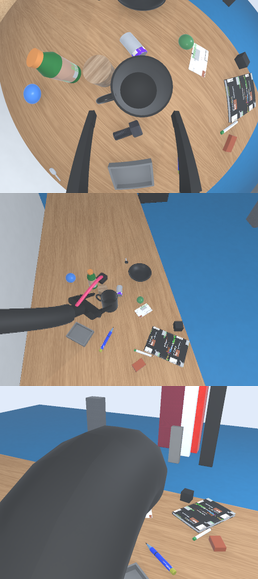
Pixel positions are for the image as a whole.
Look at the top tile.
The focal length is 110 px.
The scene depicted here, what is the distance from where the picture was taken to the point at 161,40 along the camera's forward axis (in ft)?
0.790

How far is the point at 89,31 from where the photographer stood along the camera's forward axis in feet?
0.812

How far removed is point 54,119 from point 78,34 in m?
0.244

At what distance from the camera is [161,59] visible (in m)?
0.240

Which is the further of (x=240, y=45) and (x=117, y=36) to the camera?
(x=240, y=45)

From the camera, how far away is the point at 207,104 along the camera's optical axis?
0.235 m

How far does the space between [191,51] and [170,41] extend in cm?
6.3

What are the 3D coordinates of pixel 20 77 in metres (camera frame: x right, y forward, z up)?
(-0.395, 0.255, 0.070)

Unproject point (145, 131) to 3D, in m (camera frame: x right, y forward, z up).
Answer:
(0.037, 0.239, -0.080)

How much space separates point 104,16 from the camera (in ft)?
0.810

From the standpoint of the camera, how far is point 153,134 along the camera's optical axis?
0.238 meters

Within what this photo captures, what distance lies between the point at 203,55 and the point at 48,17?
545mm

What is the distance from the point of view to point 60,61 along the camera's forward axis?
0.161 metres

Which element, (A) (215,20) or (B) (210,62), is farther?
(A) (215,20)

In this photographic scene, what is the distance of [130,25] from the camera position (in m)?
0.244

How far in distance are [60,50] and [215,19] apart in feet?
5.549

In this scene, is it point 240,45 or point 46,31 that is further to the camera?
point 240,45
